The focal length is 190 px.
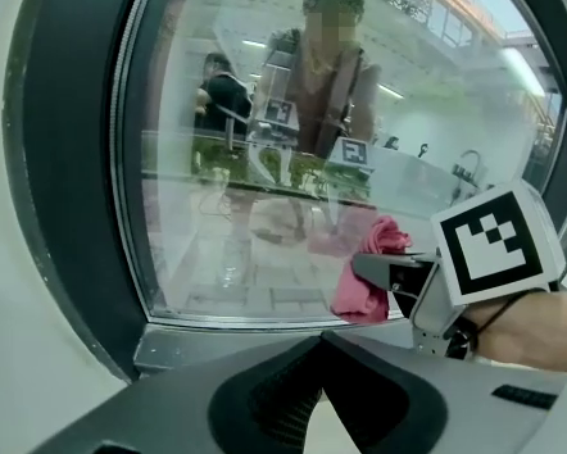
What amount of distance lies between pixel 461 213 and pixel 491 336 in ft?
0.314

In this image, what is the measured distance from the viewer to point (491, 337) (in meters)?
0.075

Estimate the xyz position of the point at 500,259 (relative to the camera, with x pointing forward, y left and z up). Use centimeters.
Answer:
(6.5, -11.9, -1.7)

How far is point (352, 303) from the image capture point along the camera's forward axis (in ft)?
0.642

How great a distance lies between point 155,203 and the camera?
316 millimetres

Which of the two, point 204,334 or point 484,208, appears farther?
point 204,334

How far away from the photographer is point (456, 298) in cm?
8.3

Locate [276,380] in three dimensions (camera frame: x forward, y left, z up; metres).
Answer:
(0.063, 0.005, -0.059)

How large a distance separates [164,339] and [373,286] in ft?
1.036

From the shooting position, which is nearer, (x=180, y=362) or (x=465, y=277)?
(x=465, y=277)

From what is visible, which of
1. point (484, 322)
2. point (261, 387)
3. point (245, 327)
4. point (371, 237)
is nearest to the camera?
point (261, 387)

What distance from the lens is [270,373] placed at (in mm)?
62

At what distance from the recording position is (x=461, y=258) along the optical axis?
0.085 m

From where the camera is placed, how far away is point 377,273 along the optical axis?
0.169 meters

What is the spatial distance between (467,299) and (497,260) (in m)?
0.029

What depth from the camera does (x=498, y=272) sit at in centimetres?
6.6

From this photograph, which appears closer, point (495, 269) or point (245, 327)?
point (495, 269)

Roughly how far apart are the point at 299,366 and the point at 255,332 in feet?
0.913

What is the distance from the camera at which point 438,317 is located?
9.6 cm

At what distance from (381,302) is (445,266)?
11.2 cm

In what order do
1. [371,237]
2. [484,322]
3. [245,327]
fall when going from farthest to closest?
[245,327]
[371,237]
[484,322]

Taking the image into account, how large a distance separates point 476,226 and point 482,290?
1.54 inches

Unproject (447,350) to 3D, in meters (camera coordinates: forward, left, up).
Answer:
(0.099, -0.123, -0.097)
